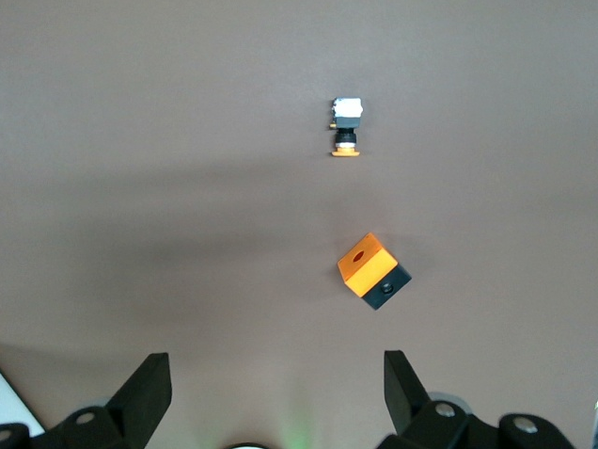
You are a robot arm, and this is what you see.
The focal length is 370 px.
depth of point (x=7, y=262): 0.547 metres
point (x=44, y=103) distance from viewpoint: 0.487 metres
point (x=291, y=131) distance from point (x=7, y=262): 0.470 metres
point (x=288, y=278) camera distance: 0.575 metres
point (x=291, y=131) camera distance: 0.511 metres
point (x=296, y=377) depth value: 0.629 metres
